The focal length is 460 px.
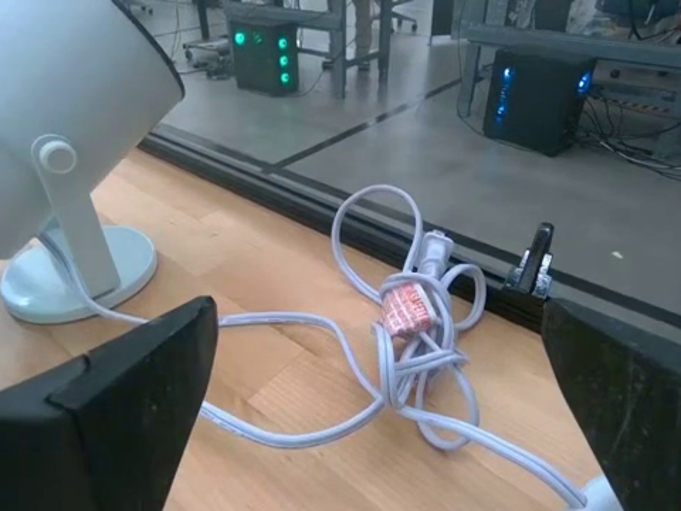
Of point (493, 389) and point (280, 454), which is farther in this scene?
point (493, 389)

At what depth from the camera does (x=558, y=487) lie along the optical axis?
0.599ft

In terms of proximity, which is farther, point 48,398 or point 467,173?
point 467,173

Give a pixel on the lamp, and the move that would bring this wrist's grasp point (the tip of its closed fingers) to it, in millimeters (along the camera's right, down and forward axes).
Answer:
[40,142], offset (-167, -78, 129)

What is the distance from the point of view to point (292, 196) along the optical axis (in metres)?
0.390

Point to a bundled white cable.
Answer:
[434,359]

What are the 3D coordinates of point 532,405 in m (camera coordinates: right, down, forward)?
(0.101, 0.078, 0.241)

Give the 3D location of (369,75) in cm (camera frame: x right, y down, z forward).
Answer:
(22.5, -138.6, 356.1)

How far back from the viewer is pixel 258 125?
296.3cm

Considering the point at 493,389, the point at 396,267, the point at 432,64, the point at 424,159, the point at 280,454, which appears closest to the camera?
the point at 280,454

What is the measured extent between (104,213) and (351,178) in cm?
202.0

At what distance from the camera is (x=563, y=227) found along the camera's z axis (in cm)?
197.1

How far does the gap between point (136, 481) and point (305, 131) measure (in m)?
2.906

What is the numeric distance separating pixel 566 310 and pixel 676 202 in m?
2.553

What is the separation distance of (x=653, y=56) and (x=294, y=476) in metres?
2.785

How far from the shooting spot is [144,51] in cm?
26.0

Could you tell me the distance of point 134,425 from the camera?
7.5 centimetres

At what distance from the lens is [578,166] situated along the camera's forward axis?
245.8 centimetres

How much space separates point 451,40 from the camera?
12.218 ft
